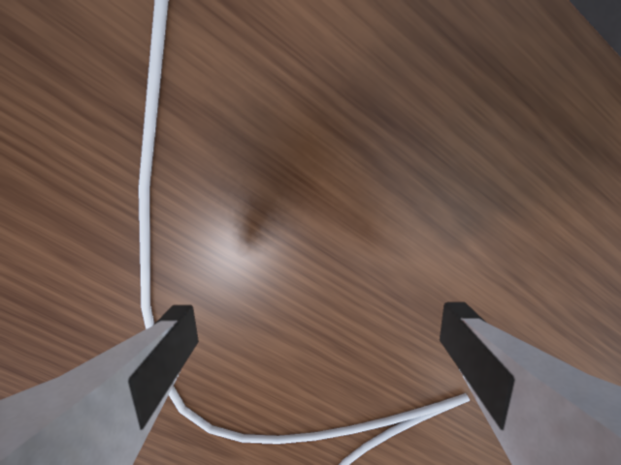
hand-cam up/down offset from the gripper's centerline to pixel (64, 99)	Up: 78 millimeters.
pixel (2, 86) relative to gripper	Left: 127 millimeters, up: 83 millimeters and forward: 36 millimeters.
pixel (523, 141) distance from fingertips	116 millimeters.
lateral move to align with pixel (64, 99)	Left: 103 millimeters.
